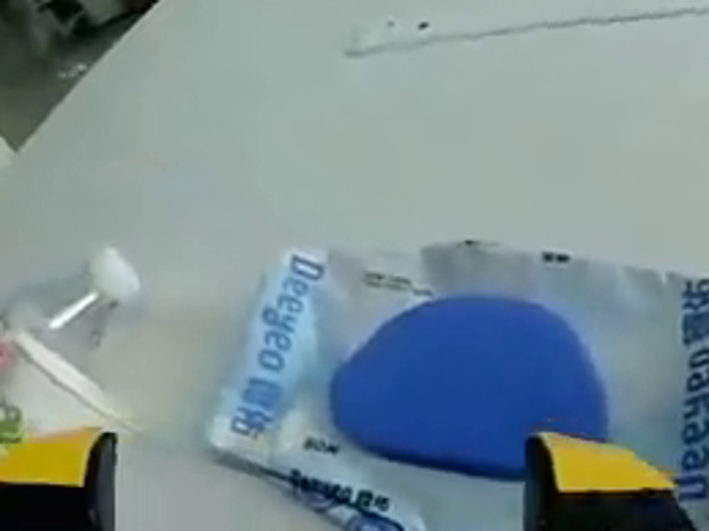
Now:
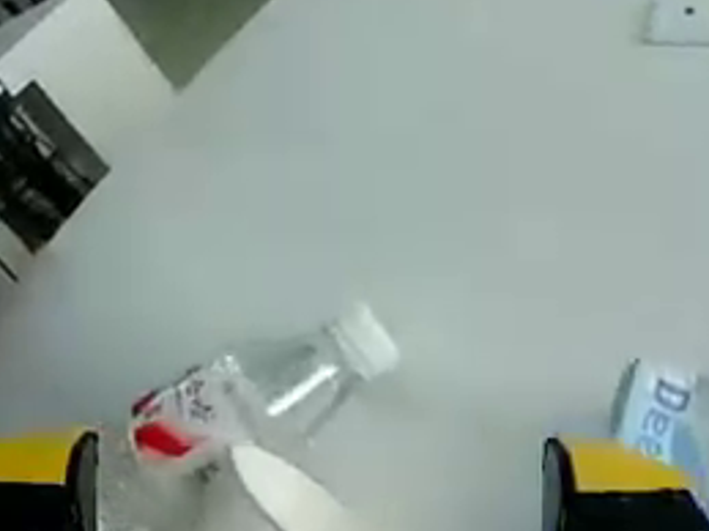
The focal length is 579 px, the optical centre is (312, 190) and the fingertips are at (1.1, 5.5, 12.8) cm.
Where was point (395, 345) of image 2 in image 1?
[136, 274]
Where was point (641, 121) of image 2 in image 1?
[335, 109]
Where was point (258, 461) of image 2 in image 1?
[42, 349]
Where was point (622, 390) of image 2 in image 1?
[268, 266]
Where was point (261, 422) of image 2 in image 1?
[47, 335]
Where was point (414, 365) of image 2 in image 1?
[160, 290]
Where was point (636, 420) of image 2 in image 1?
[276, 284]
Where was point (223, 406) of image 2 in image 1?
[20, 320]
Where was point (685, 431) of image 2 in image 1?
[323, 293]
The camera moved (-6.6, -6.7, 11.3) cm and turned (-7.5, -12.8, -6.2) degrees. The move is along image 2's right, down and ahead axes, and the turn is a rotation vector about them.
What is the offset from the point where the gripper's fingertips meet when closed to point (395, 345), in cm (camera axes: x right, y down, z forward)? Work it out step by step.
Match in image 1: (136, 274)
Lens distortion: small
With the camera's turn undone = (136, 274) rotated by (7.5, 12.8, 6.2) degrees = (268, 184)
Disparity in y = 184 − 345 = -161 px
Pixels from centre = 184 − 190 = -6 px
Depth = (focal length × move down − pixels from centre × move ahead) / disparity = (579 × (-6.7) − (-6) × 11.3) / (-161) = (-3879.3 − (-67.8)) / (-161) = -3811.5 / (-161) = 23.7 cm
Right of the camera ≈ 3.5 cm
Down from the camera ≈ 6.6 cm
Offset = (right, down, depth) − fingertips = (3.5, 6.6, 23.7) − (1.1, 5.5, 12.8) = (2.4, 1.1, 10.9) cm
Would the fingertips close on that exact spot? no
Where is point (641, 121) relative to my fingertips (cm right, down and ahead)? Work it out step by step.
Match in image 1: (335, 109)
Lens distortion: too large to triangulate
Estimated depth ≈ 28.1 cm
Right of the camera ≈ 18.2 cm
Down from the camera ≈ -3.8 cm
Offset = (right, down, depth) − fingertips = (18.2, -3.8, 28.1) − (1.1, 5.5, 12.8) = (17.1, -9.3, 15.3) cm
Would the fingertips close on that exact spot? no
